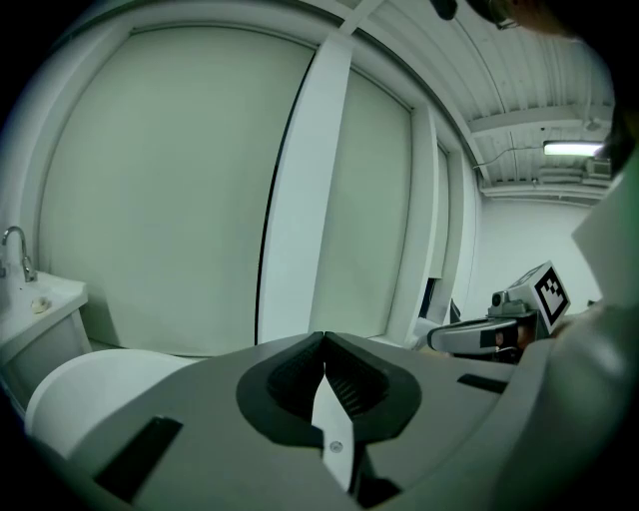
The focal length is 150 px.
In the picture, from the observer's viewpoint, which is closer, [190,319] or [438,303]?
[190,319]

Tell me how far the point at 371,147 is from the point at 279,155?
660mm

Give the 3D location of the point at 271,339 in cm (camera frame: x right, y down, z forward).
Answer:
(-21.8, 36.2, 58.9)

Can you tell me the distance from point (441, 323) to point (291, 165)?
7.119ft

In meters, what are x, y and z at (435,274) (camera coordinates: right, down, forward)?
(1.277, 0.203, 1.441)

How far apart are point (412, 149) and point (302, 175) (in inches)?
48.90

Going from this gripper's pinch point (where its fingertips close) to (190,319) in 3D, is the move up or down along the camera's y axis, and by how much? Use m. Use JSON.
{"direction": "down", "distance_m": 0.249}

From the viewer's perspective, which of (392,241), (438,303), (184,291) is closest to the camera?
(184,291)

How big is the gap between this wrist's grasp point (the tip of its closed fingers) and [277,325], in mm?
573

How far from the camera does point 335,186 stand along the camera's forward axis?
80.6cm

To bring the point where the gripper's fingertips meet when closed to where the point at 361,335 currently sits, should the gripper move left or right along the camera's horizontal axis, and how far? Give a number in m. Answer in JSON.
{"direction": "right", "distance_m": 0.314}

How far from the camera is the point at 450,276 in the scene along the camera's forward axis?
143.9 centimetres

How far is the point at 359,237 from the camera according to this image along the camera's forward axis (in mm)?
932

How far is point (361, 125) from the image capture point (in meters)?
0.822

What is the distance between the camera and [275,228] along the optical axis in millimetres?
535

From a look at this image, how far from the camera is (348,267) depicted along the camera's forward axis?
0.928 m

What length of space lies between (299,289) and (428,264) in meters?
1.023

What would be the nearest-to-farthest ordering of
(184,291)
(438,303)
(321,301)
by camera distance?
(184,291), (321,301), (438,303)

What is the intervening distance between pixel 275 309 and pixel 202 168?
701mm

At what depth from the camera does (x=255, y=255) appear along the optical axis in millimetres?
669

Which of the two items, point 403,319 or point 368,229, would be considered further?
point 403,319

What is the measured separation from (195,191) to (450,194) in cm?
239.8

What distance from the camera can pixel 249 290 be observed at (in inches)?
26.59

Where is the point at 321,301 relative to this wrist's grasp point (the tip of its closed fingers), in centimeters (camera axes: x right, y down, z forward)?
(-0.3, 21.8, 77.0)

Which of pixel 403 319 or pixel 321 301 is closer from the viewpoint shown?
pixel 321 301

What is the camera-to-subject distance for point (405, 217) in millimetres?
1127

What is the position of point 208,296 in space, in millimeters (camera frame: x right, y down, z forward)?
(-523, 186, 590)
